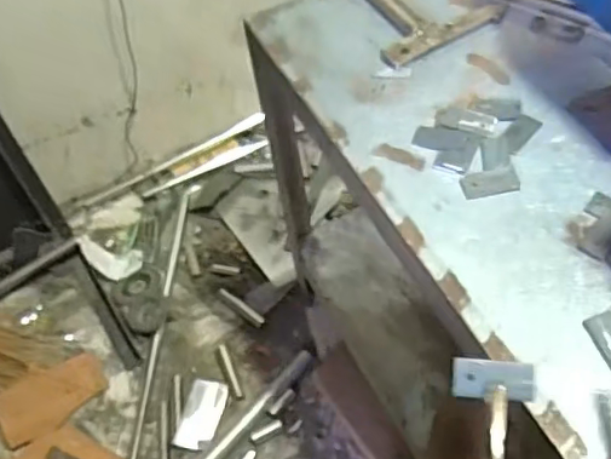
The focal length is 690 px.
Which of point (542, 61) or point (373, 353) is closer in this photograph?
point (542, 61)

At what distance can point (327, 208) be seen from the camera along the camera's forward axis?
1236 millimetres

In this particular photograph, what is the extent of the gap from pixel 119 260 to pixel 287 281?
0.293 m

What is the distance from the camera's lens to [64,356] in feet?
3.621

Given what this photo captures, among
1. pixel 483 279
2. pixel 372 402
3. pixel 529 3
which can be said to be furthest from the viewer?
pixel 372 402

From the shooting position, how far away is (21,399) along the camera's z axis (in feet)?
3.466

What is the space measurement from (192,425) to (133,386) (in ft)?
0.389

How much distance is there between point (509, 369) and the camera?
415mm

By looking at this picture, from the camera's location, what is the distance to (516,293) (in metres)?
0.526

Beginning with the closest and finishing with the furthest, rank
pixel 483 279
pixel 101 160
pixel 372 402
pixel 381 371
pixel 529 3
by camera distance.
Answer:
pixel 483 279, pixel 529 3, pixel 381 371, pixel 372 402, pixel 101 160

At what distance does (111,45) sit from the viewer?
3.820 ft

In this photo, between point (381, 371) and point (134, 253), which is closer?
point (381, 371)

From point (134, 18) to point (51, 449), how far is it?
2.158 ft

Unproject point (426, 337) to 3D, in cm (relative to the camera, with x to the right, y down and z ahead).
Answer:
(16.7, 14.8, 93.0)

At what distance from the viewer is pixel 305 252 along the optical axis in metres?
1.051

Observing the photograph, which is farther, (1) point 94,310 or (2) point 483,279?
(1) point 94,310

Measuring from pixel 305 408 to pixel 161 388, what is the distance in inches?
8.74

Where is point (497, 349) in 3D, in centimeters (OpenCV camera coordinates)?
(14.3, 8.9, 49.7)

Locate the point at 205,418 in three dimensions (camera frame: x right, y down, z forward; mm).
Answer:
(-145, 281, 1041)

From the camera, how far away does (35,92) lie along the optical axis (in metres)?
1.188

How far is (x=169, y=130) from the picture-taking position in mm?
1326

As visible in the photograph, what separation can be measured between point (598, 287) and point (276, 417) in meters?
0.621

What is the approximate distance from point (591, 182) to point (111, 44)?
84.3 centimetres
